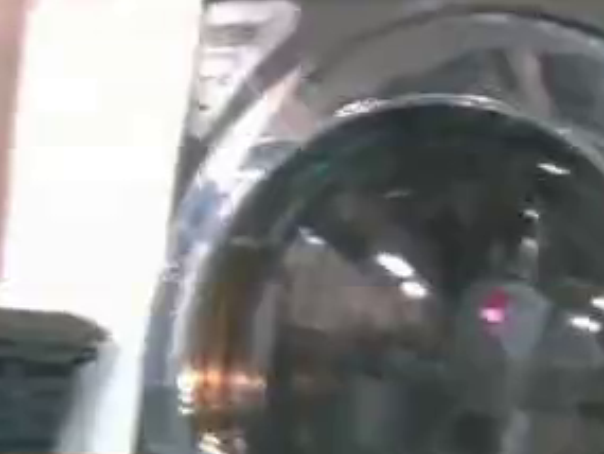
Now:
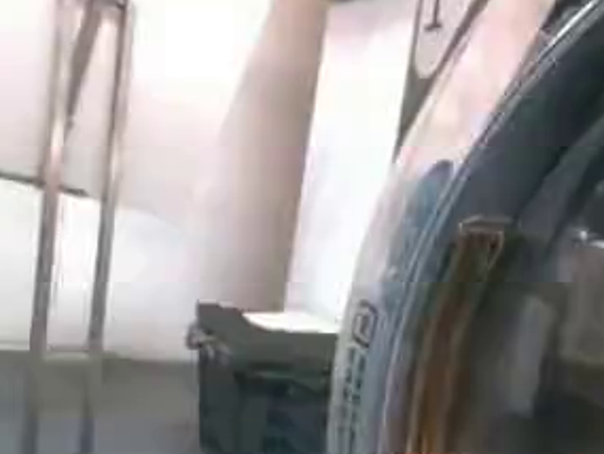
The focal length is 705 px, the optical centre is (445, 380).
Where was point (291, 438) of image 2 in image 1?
[18, 415]
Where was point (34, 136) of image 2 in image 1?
out of view
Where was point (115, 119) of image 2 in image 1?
out of view
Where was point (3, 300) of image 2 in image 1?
out of view
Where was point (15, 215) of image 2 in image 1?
out of view
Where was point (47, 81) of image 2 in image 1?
out of view
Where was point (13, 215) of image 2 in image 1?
out of view
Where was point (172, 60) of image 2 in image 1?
out of view
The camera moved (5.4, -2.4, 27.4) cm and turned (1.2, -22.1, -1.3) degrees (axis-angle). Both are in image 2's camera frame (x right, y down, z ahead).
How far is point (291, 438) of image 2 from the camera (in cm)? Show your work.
Same point in image 1: (18, 415)
Lens distortion: small
Corrected for the turn = (18, 415) rotated by (-1.2, 22.1, 1.3) degrees = (331, 419)
Disparity in x = 331 - 291 = 40 px
Pixels from centre = 331 - 445 = -114 px
Depth = (focal length * move right - pixels from centre * move ahead) / disparity = (705 * 5.4 - (-114) * 27.4) / 40 = (3807 - (-3123.6)) / 40 = 6930.6 / 40 = 173.3 cm
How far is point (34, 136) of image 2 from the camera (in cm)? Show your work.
Same point in image 1: out of view, so can't triangulate
Depth by eye ≈ 127.9 cm
